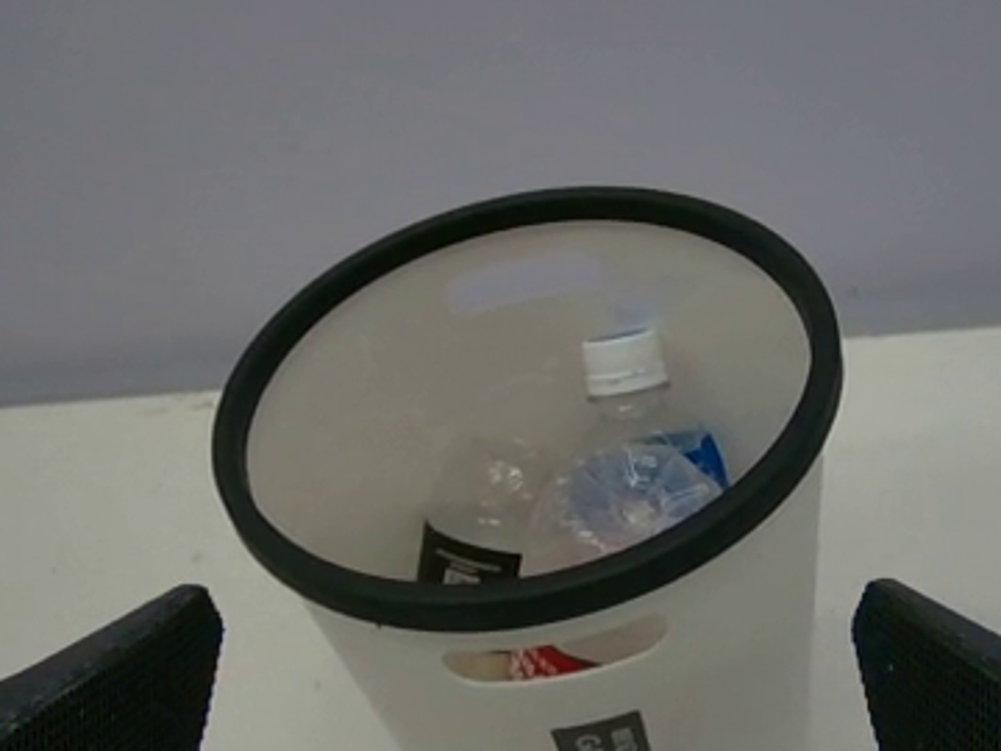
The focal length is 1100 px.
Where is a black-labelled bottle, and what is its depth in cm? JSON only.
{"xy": [460, 557], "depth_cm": 42.4}
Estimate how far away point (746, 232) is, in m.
0.36
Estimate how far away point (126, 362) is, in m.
0.82
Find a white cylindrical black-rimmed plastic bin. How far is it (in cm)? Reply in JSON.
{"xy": [704, 666], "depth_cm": 31.5}
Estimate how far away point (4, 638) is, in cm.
64.7
